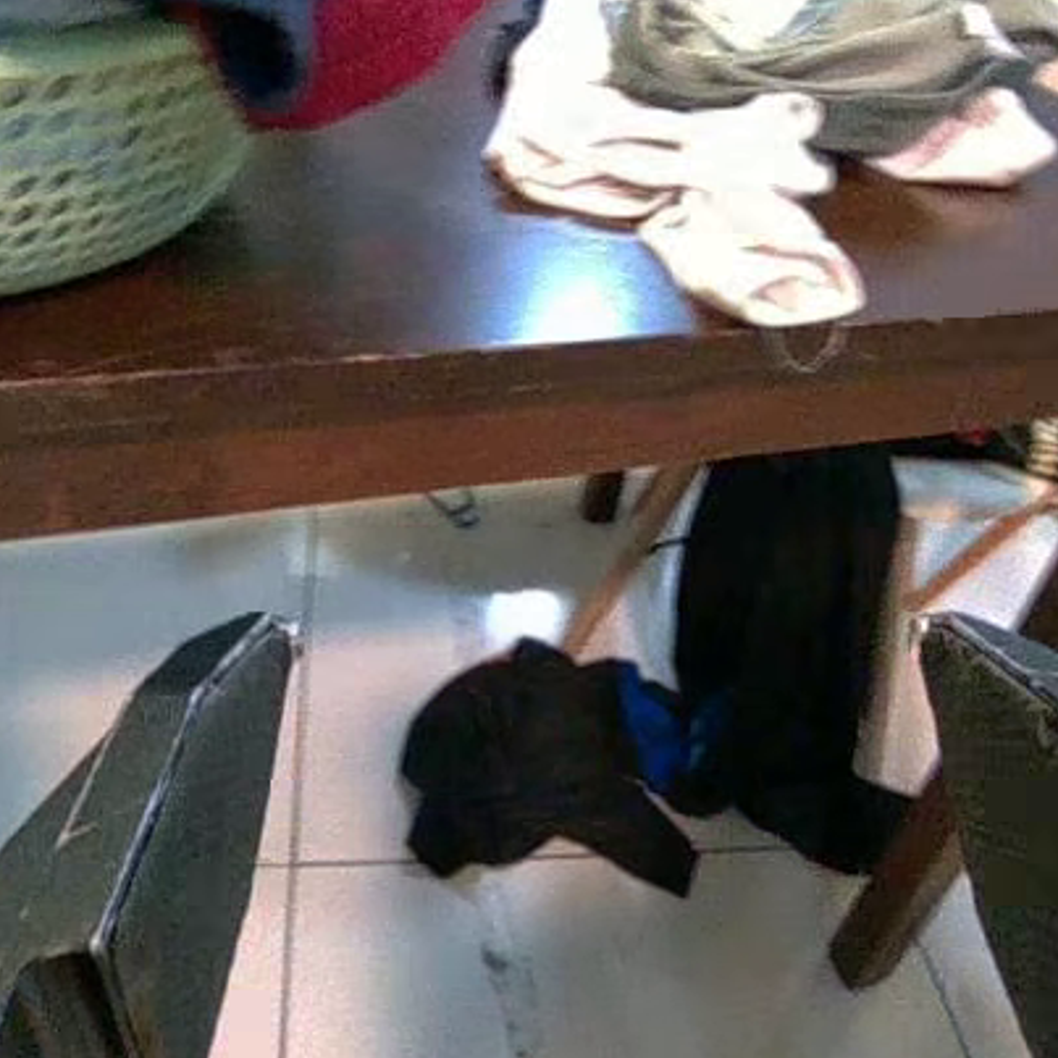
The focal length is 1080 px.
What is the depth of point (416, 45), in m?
0.347
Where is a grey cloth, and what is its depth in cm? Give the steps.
Location: (893, 51)
Endpoints: (612, 61), (1040, 65)
Size in the image = √((1040 - 612)² + (65 - 61)²) = 428 px
Actual size ≈ 21.7 cm
Distance from the camera = focal length × actual size / size in the image = 1080 × 21.7 / 428 = 54.8 cm
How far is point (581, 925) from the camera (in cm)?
100.5
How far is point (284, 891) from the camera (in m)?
0.991
